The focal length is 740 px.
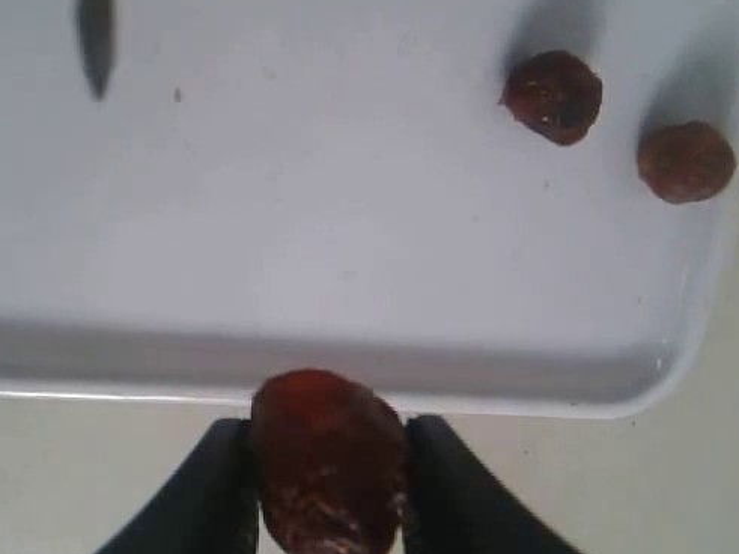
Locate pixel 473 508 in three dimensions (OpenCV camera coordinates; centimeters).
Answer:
(1.2, 2.7, 8.8)

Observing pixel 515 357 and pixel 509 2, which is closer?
pixel 509 2

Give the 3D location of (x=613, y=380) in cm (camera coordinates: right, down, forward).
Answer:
(8.7, 3.7, 27.4)

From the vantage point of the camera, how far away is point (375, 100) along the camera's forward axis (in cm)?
22.1

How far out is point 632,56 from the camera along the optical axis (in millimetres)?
239

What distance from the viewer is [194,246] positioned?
0.221m

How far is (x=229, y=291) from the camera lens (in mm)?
228

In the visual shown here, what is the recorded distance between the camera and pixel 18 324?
0.704 ft

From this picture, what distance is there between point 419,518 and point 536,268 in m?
0.162

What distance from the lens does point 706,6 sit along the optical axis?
240mm

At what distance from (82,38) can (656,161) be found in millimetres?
176

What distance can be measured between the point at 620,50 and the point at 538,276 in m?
0.076

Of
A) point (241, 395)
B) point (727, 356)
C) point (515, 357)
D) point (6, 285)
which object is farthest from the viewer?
point (727, 356)

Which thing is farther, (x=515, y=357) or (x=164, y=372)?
(x=515, y=357)

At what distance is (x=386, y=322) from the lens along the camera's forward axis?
0.246 metres

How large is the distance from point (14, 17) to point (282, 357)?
0.409ft

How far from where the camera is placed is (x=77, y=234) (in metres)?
0.211

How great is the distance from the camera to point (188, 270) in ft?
0.731

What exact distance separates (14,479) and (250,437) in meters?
0.158

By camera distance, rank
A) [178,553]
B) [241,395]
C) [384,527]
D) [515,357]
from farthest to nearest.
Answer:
[515,357] > [241,395] > [384,527] > [178,553]

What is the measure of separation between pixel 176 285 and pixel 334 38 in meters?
0.087

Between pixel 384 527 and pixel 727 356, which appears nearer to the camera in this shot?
pixel 384 527

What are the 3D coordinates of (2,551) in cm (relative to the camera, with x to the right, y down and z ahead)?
(-11.8, 8.9, 23.6)
